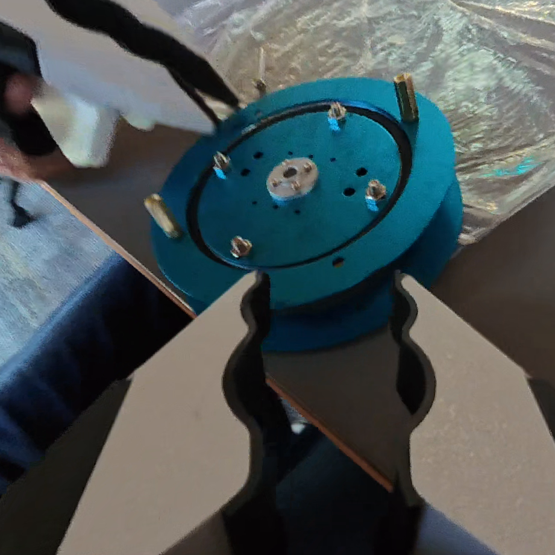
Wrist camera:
### Out of pixel column 489, row 503 and pixel column 156, row 388, which is closer in? Tell me briefly.
Pixel column 489, row 503 is in front.

### Pixel column 372, row 248 and pixel column 411, row 463: which one is nearer to the camera? Tell me briefly.
Pretty sure it's pixel column 411, row 463.

### Which is the more faraway one, pixel column 497, row 421 or pixel column 156, row 334? Tell me briefly.
Pixel column 156, row 334 is the farther one.

